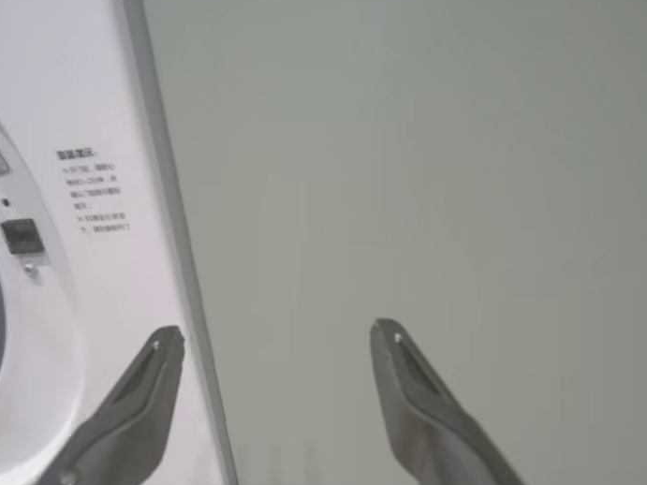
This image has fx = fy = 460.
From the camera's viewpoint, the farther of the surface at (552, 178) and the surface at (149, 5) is the surface at (552, 178).
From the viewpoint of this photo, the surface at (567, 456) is thirty-three centimetres away.
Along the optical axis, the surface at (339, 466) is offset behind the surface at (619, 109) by ten centimetres.
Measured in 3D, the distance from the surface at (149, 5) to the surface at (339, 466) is thirty-one centimetres.
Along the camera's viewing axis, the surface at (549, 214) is twenty-five centimetres out.
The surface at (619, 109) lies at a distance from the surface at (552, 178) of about four centimetres.
